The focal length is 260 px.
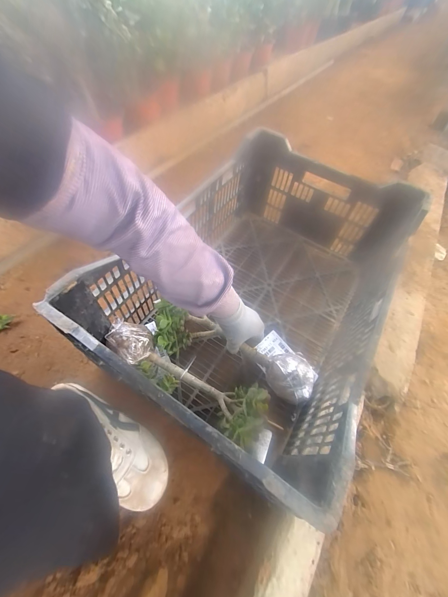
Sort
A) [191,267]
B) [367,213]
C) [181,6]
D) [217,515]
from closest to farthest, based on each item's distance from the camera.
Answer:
[191,267] → [217,515] → [367,213] → [181,6]

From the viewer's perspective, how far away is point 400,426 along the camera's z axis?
1.787 ft

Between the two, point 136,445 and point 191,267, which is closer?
point 191,267

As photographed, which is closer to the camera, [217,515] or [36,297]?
[217,515]

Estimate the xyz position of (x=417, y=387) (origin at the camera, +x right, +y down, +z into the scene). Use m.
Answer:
(0.445, 0.205, 0.589)

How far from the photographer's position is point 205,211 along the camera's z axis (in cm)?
55.5

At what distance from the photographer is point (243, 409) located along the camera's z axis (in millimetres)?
414

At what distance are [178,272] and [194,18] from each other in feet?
3.47

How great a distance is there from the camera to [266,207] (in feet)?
2.39

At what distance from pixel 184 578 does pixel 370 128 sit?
5.548ft

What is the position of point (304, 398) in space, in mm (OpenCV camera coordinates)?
(139, 174, 446)

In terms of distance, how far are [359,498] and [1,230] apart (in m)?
0.93

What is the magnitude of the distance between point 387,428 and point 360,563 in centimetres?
23.3

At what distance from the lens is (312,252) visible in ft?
2.31

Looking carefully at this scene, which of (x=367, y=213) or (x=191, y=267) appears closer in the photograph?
(x=191, y=267)

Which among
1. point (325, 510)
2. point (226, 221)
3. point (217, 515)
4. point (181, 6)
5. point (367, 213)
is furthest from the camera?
point (181, 6)

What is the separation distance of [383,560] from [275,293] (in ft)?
1.66

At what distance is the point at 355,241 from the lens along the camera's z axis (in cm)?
66.0

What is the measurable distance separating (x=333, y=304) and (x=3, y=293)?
772 millimetres

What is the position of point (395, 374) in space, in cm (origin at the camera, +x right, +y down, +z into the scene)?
(36.5, 16.2, 54.8)

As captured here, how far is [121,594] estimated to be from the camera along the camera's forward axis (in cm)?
33.9

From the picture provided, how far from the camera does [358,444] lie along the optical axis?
50.6cm

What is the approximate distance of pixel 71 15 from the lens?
0.66 metres
